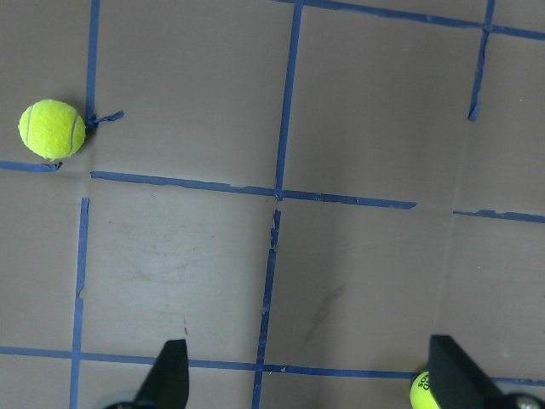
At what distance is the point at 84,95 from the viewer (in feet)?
1.56

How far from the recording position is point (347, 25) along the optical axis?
49.0 centimetres

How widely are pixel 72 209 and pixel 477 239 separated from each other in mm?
532

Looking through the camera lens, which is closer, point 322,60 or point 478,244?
point 322,60

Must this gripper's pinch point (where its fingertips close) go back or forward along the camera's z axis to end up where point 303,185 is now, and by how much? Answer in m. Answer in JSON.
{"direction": "forward", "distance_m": 0.350}

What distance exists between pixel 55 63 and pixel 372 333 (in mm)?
531

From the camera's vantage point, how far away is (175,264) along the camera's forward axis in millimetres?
510

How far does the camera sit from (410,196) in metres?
0.52

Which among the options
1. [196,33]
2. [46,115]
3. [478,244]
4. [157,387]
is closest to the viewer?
[157,387]

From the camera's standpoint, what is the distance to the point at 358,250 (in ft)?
1.73

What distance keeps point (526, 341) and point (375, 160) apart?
0.35 meters

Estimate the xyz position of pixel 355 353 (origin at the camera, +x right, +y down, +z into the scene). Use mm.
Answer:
(109, 206, 544)

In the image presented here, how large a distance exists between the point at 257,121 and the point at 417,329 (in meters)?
0.36

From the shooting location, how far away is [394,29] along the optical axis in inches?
19.48

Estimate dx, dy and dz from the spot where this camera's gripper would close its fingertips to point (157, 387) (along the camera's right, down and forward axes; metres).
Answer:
(-0.046, -0.005, -0.047)

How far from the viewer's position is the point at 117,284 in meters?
0.51

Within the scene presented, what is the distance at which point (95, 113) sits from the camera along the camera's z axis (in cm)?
48.0

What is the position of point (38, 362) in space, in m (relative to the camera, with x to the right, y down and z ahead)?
(-0.310, 0.208, 0.512)

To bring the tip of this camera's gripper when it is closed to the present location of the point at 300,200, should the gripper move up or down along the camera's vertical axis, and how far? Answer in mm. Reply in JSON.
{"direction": "up", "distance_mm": 62}

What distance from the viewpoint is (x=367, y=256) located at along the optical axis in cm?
52.8

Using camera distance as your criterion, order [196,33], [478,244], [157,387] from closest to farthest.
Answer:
[157,387] < [196,33] < [478,244]

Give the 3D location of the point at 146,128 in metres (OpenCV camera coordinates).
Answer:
(-0.160, -0.093, 0.487)

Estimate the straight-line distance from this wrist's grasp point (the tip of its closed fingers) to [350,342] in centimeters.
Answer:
41.3

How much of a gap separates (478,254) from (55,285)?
56.1 cm

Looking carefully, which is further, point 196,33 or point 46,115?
point 196,33

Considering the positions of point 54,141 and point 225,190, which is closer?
point 54,141

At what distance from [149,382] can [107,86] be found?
443mm
